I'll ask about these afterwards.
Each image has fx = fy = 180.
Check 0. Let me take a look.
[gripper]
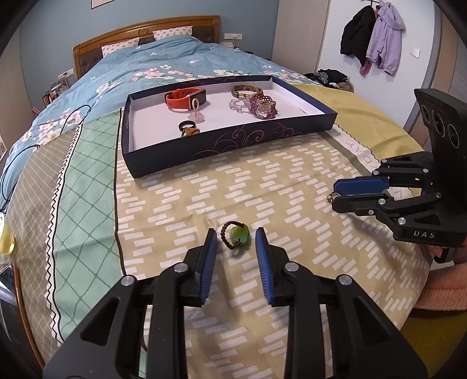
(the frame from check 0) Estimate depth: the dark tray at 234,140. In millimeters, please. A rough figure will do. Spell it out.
one hundred eighty-nine millimetres
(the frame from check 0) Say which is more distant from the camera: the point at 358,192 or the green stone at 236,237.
the point at 358,192
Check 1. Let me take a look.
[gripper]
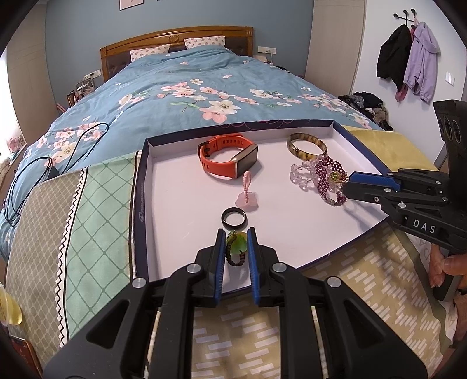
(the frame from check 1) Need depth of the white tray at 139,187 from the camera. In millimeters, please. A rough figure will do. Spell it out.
one hundred forty-nine millimetres
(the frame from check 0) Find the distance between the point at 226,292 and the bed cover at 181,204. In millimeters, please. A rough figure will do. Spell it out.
eighty-one millimetres
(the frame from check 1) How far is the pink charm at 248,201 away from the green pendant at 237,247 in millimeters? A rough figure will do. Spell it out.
forty-six millimetres
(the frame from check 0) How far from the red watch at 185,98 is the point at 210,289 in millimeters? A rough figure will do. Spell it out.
two hundred forty-seven millimetres
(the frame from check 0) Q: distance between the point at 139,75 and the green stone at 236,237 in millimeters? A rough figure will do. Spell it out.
seven hundred forty-five millimetres
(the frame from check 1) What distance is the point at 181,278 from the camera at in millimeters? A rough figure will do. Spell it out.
seventy-one millimetres
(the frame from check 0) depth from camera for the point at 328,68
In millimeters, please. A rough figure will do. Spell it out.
one thousand four hundred fifty-three millimetres
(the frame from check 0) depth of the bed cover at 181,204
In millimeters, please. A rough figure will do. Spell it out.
one hundred forty-eight millimetres
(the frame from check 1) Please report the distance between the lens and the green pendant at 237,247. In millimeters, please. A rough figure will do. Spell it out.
one hundred thirty-eight millimetres
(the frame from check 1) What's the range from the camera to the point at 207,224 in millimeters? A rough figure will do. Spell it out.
one hundred fifty-seven millimetres
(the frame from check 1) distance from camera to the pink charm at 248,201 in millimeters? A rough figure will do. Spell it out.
one hundred sixty-six millimetres
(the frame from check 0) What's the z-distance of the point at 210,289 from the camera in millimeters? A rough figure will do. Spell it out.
one hundred five millimetres
